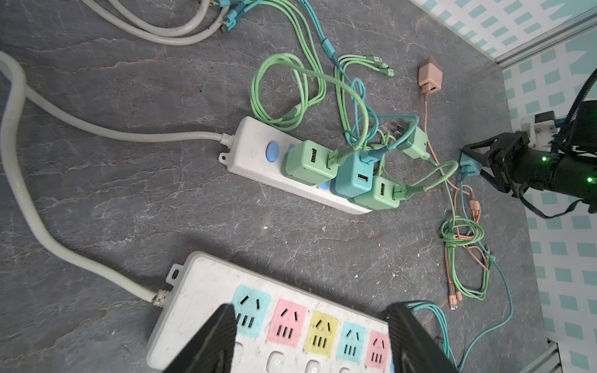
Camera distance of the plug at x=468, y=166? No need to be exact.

47 cm

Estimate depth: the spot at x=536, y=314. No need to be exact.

57 cm

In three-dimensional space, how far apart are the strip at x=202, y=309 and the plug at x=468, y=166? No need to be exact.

51 cm

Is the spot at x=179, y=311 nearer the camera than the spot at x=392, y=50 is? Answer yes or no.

yes

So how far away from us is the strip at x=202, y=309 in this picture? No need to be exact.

21 cm

